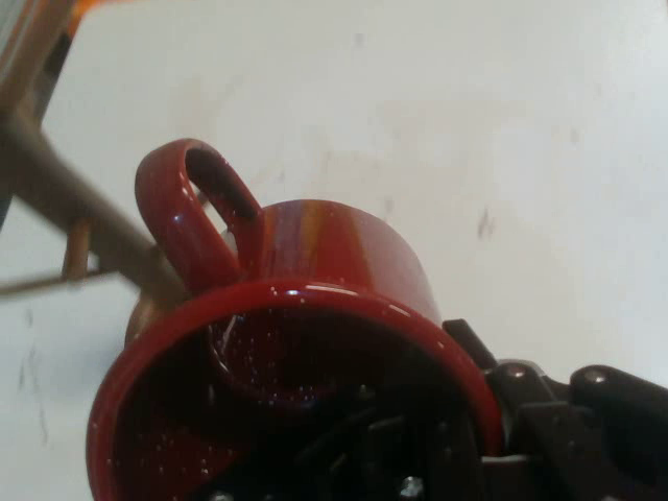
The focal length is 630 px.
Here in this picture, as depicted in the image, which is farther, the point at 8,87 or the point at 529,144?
the point at 529,144

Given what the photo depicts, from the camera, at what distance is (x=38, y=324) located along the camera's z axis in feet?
1.758

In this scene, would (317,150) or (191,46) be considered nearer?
(317,150)

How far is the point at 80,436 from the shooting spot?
481 millimetres

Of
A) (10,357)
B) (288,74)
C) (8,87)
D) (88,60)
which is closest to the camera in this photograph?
(8,87)

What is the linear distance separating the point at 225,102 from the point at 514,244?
30.4 centimetres

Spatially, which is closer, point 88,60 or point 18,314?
point 18,314

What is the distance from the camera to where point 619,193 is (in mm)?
467

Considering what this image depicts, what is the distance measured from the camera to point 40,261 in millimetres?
566

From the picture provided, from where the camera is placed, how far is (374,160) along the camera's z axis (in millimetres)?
531

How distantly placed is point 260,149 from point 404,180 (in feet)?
0.451

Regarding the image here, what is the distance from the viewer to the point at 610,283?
43.8 centimetres

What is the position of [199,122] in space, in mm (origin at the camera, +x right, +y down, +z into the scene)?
(-127, -120, 599)

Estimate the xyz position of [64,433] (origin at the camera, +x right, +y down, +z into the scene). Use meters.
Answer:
(-0.206, 0.140, 0.485)

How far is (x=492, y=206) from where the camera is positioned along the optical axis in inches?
19.13

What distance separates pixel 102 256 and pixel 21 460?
0.807 feet

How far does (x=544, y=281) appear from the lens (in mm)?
450

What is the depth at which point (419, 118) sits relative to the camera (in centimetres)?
54.1

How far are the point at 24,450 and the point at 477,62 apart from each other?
0.486 metres

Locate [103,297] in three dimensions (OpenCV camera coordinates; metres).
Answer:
(-0.194, 0.041, 0.533)

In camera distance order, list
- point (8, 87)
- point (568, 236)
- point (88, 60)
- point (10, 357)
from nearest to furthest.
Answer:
point (8, 87) → point (568, 236) → point (10, 357) → point (88, 60)

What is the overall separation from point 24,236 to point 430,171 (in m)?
0.372

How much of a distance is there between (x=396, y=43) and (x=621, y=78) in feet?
0.645
